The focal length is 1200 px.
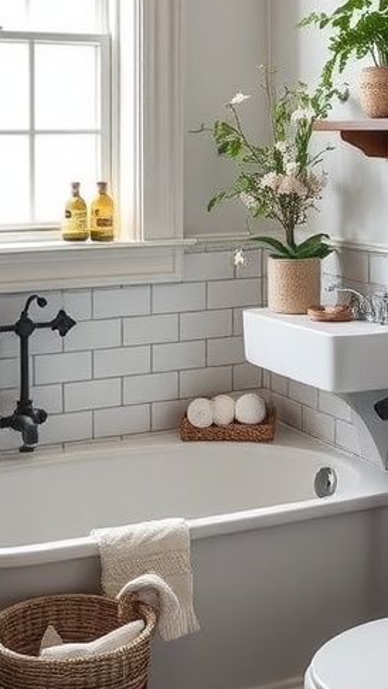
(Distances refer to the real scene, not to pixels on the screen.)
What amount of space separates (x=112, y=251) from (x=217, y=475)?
2.55 feet

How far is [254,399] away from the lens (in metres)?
3.89

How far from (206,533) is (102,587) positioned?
11.2 inches

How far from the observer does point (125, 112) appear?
383 cm

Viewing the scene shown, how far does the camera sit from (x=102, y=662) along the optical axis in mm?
2651

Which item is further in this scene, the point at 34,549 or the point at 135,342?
the point at 135,342

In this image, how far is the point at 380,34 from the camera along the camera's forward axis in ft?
10.0

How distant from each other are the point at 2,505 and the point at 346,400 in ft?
3.48

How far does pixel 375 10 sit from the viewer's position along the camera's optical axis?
336cm

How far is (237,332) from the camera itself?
4028 millimetres

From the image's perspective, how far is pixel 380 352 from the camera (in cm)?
312

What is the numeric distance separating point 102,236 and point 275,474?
3.02 feet

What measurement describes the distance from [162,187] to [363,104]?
86 centimetres

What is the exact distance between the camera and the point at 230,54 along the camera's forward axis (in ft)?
12.8

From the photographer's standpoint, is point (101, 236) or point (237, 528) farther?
point (101, 236)

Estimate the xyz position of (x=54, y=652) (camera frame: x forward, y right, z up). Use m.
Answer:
(2.72, -0.31, -0.68)

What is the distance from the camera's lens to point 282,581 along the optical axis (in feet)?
10.5

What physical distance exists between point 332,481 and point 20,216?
129 cm

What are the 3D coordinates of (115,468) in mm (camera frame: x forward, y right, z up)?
(3756, -242, -379)

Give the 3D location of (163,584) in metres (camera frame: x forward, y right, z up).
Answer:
(2.88, -0.07, -0.56)

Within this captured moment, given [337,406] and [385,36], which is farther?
[337,406]
